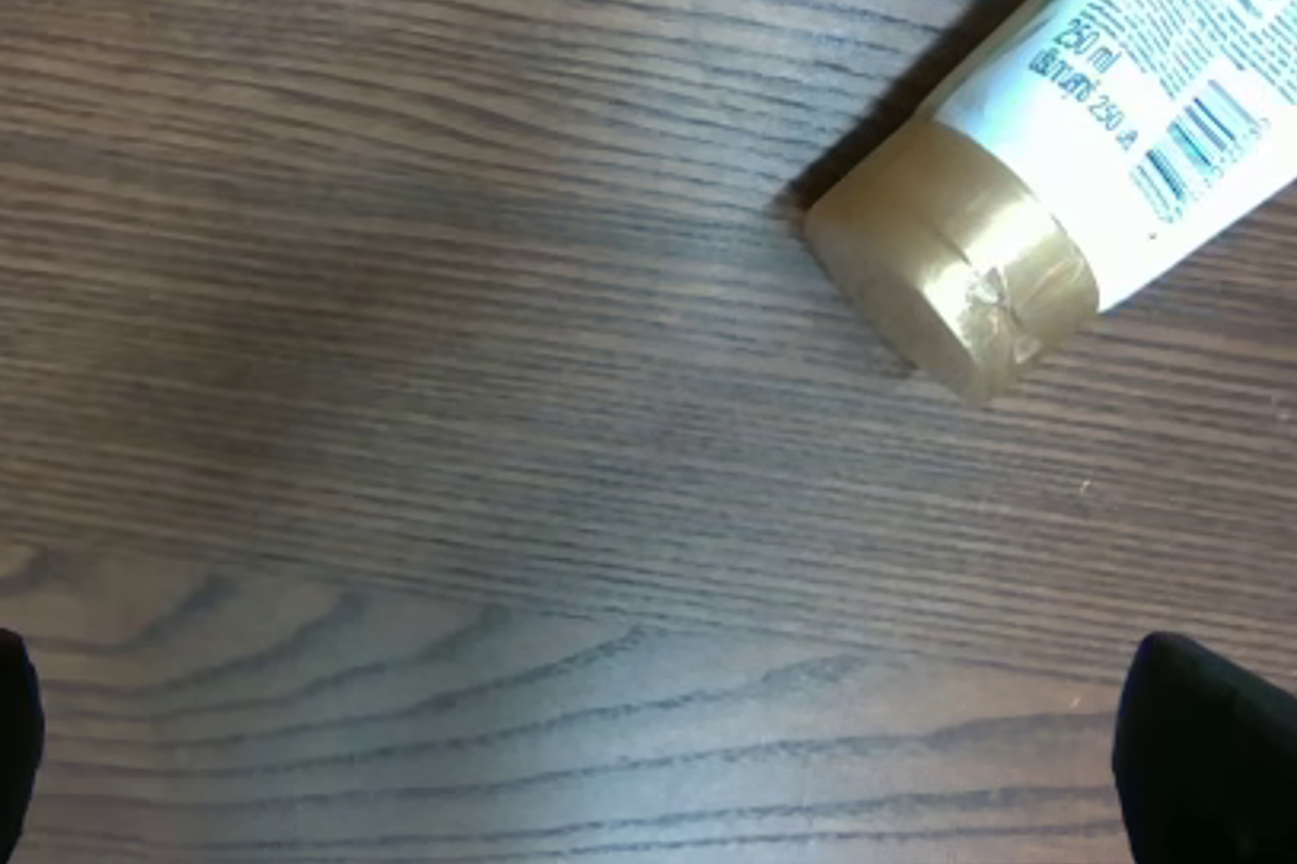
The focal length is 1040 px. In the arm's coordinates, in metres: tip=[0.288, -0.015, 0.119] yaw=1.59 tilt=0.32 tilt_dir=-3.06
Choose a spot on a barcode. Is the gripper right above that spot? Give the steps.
Barcode: at (1212, 135)
Spot straight below the gripper: (570, 400)
Error right in the picture ≈ 0.106 m
Error up in the picture ≈ 0.056 m
Picture right, in the arm's axes = (cos(yaw), sin(yaw)) = (cos(1.59), sin(1.59)) = (-0.019, 1.000)
Picture up, in the arm's axes = (-sin(yaw), cos(yaw)) = (-1.000, -0.019)
Move = error right · picture right + error up · picture up = 0.106 · (-0.019, 1.000) + 0.056 · (-1.000, -0.019) = (-0.058, 0.105) m
Target = tip + move = (0.288, -0.015) + (-0.058, 0.105) = (0.230, 0.090) m
Length of the move = √((-0.058)² + 0.105²) = 0.120 m
Lined up (within 0.02 m)? 0.120 ≥ 0.02, so no
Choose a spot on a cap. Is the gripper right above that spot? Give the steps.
Cap: at (944, 247)
Spot straight below the gripper: (570, 400)
Error right in the picture ≈ 0.062 m
Error up in the picture ≈ 0.037 m
Picture right, in the arm's axes = (cos(yaw), sin(yaw)) = (cos(1.59), sin(1.59)) = (-0.019, 1.000)
Picture up, in the arm's axes = (-sin(yaw), cos(yaw)) = (-1.000, -0.019)
Move = error right · picture right + error up · picture up = 0.062 · (-0.019, 1.000) + 0.037 · (-1.000, -0.019) = (-0.038, 0.061) m
Target = tip + move = (0.288, -0.015) + (-0.038, 0.061) = (0.250, 0.046) m
Length of the move = √((-0.038)² + 0.061²) = 0.072 m
Lined up (within 0.02 m)? 0.072 ≥ 0.02, so no
